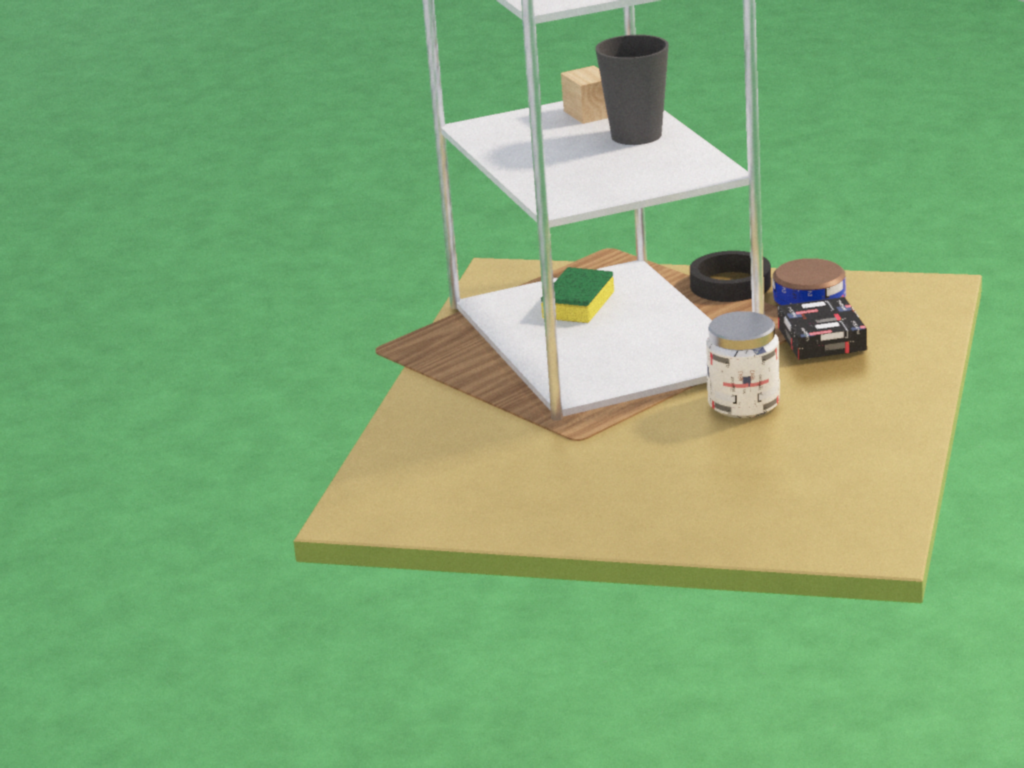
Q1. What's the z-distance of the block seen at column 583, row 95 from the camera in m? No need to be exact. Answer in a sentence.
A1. Looking through the camera, the block seen at column 583, row 95 is about 2.8 m away.

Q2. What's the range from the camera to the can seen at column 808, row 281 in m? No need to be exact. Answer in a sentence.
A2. The camera depth at the can seen at column 808, row 281 is 2.9 m.

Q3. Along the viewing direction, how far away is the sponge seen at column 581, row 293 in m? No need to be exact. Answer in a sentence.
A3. Looking through the camera, the sponge seen at column 581, row 293 is about 2.9 m away.

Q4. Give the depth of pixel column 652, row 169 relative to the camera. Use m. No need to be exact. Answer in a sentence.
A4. The distance between the lens and pixel column 652, row 169 is 2.7 m.

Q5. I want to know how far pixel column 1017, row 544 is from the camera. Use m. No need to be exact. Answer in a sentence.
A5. The range from the camera to pixel column 1017, row 544 is 3.9 m.

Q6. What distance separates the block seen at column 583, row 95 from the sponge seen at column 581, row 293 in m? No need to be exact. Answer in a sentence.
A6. The distance from the block seen at column 583, row 95 to the sponge seen at column 581, row 293 is 0.2 m.

